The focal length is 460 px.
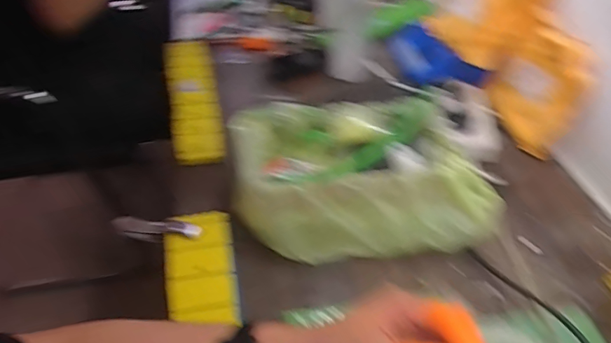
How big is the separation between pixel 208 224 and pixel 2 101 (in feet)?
2.08

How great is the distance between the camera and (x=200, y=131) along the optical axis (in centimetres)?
73.5

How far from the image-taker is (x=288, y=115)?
0.61 m

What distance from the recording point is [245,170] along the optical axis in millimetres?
548

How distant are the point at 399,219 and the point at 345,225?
0.07m

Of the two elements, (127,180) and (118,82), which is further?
(127,180)

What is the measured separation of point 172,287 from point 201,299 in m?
0.04

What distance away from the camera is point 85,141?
1.03 metres

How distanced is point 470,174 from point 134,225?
1.368ft

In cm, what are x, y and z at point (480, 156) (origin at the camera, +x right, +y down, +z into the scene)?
(26.9, -2.3, 71.0)

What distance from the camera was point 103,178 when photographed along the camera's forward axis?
1358 millimetres

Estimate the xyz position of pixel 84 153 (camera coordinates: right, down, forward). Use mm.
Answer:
(-495, -40, 1033)

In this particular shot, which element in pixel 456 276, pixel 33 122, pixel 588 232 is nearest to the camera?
pixel 456 276

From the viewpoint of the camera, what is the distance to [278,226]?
552 mm

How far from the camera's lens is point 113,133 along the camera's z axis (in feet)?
3.44

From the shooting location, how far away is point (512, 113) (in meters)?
0.75

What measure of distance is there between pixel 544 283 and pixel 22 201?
1492 millimetres

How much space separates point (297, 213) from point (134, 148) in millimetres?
692

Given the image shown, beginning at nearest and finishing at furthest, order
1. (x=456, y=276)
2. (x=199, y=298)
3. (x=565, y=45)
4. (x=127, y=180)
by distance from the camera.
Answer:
(x=199, y=298) < (x=456, y=276) < (x=565, y=45) < (x=127, y=180)

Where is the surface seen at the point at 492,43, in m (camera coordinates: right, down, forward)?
(0.322, -0.220, 0.793)

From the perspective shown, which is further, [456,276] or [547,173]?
[547,173]

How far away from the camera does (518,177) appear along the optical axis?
0.69 metres

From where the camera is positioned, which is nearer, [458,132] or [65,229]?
[458,132]
